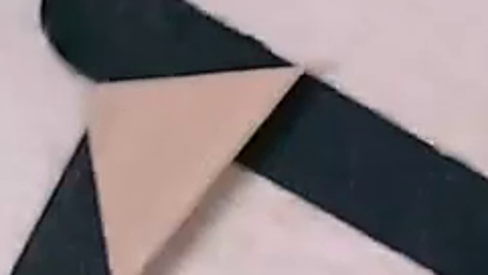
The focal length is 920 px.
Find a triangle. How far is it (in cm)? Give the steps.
Location: (171, 160)
Endpoints: (90, 93), (209, 187)
Size in the image = sqrt((209 - 90)^2 + (187 - 93)^2) = 152 px
Actual size: about 2.5 cm
Distance from the camera = focal length * actual size / size in the image = 920 * 2.5 / 152 = 15.1 cm
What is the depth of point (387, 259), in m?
0.159
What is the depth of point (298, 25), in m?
0.151
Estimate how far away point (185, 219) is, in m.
0.155
